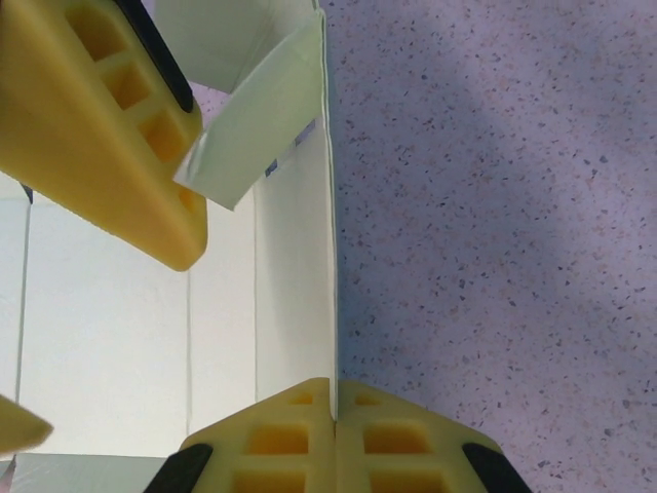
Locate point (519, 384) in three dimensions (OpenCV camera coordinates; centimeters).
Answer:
(9.9, 7.0, 20.7)

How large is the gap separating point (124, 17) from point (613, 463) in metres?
0.268

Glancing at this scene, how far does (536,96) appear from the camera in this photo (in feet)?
0.752

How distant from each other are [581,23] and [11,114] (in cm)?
28.2

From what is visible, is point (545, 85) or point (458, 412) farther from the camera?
point (545, 85)

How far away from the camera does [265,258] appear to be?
20.2cm

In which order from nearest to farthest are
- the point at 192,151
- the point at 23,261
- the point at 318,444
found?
the point at 318,444 → the point at 192,151 → the point at 23,261

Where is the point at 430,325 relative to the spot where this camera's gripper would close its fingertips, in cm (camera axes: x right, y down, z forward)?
(5.2, 0.5, 12.2)

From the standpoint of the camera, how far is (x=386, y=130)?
0.760 ft

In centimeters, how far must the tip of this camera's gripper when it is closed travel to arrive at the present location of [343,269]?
13.2

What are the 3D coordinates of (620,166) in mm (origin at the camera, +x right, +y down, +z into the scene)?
(161, -46, 220)

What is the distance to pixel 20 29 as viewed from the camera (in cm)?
7.2

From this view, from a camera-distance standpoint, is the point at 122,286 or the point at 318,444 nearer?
the point at 318,444

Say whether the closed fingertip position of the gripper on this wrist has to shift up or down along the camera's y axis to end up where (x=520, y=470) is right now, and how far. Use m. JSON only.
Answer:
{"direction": "down", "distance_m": 0.077}

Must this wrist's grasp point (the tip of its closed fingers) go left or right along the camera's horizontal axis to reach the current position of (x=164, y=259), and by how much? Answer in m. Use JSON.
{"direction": "left", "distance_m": 0.044}

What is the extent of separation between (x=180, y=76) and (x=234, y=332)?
14.3cm

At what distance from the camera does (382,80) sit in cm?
23.6

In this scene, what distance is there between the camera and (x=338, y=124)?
0.767 ft

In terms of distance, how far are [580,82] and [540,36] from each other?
1.42 inches

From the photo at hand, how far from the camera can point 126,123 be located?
0.270ft

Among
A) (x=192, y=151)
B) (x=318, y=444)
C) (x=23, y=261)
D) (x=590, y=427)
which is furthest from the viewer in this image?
(x=23, y=261)

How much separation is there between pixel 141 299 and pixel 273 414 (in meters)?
0.171

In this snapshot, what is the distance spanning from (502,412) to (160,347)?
18.2cm

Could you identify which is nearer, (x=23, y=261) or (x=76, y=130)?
(x=76, y=130)

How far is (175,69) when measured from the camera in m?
0.094

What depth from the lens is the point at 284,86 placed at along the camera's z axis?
8.1 centimetres

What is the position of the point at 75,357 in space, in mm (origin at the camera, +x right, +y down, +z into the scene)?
(-138, 58, 216)
